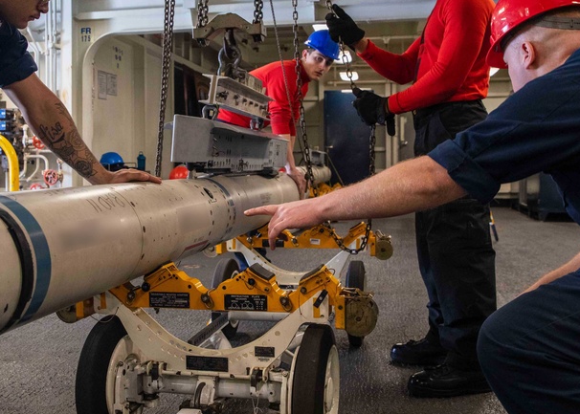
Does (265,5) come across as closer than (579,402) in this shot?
No

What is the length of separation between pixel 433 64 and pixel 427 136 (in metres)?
0.29

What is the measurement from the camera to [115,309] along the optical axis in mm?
1704

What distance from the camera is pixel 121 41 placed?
8.20 m

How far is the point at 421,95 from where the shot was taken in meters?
2.34

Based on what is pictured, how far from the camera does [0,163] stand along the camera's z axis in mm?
6237

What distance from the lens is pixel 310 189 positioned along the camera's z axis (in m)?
3.59

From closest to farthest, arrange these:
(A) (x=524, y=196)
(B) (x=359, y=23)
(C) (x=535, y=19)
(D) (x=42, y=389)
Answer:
(C) (x=535, y=19) → (D) (x=42, y=389) → (B) (x=359, y=23) → (A) (x=524, y=196)

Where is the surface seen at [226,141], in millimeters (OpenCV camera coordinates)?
(-250, -255, 2244)

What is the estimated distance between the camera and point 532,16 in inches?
54.9

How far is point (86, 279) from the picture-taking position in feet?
4.08

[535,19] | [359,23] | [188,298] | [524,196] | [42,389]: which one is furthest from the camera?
[524,196]

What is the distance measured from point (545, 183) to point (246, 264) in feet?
20.9

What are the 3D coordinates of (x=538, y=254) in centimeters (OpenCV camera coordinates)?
(223, 42, 552)

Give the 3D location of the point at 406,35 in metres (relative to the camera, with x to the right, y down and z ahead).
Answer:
(1.93, -2.87, 9.72)

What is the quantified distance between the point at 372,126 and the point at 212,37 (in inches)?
44.3

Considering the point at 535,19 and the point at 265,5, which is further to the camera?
the point at 265,5

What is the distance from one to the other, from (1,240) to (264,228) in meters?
1.89

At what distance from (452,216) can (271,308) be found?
942mm

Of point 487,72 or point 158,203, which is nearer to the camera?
point 158,203

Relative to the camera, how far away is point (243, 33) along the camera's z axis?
6.57 feet

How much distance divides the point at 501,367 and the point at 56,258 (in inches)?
35.2

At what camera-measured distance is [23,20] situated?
1.49 metres
